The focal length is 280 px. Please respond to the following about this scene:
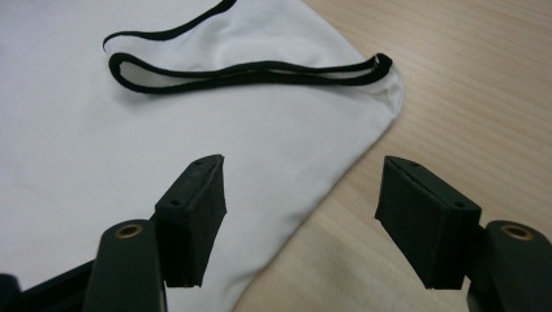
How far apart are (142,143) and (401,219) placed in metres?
0.147

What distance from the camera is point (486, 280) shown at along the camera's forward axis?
6.3 cm

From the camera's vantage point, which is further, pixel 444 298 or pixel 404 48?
pixel 404 48

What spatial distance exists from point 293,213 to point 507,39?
0.769ft

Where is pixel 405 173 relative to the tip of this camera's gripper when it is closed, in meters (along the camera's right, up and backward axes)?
(0.031, 0.001, 0.026)

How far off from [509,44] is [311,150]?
0.197 m

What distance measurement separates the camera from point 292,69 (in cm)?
19.6

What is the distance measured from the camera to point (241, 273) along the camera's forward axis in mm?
132

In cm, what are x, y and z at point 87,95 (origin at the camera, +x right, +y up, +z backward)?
(-12.6, 4.1, -18.9)

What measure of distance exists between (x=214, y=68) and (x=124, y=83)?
5.9cm

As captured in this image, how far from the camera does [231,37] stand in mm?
219

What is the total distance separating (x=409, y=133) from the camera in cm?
17.8

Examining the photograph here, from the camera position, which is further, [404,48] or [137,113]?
[404,48]

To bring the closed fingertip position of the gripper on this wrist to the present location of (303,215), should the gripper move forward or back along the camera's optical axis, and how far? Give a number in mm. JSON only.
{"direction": "forward", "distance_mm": 36}

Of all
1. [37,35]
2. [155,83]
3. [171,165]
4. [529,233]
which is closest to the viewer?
[529,233]

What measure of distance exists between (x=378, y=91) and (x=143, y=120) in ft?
0.514

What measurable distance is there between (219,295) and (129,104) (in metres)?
0.134

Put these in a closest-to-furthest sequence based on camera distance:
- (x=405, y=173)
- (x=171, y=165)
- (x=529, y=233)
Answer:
(x=529, y=233) < (x=405, y=173) < (x=171, y=165)

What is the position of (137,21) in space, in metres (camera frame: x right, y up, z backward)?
(-0.114, 0.111, -0.232)

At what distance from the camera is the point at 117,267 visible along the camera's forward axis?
0.177 feet

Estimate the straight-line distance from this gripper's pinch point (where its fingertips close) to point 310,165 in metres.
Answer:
0.051

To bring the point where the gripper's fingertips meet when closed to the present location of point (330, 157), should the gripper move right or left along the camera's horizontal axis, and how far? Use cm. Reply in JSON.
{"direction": "right", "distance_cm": 2.3}

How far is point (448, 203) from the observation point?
0.068 meters

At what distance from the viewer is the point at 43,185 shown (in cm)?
15.5

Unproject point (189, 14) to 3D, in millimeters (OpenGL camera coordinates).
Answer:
(-72, 119, -237)

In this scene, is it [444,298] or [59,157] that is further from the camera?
[59,157]

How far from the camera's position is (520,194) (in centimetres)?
15.7
